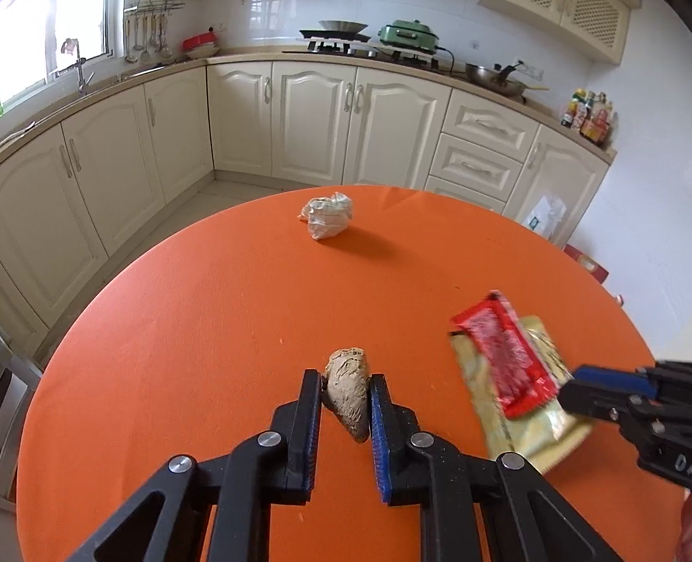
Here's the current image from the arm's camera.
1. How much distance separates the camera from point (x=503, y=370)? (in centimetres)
about 16.8 centimetres
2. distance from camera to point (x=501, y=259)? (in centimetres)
about 28.7 centimetres
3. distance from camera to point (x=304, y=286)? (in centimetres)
about 22.6 centimetres
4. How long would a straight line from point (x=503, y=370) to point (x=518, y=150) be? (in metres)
about 1.210 metres
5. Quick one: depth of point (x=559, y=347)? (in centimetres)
about 21.7 centimetres
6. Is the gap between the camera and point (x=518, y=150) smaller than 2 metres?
yep
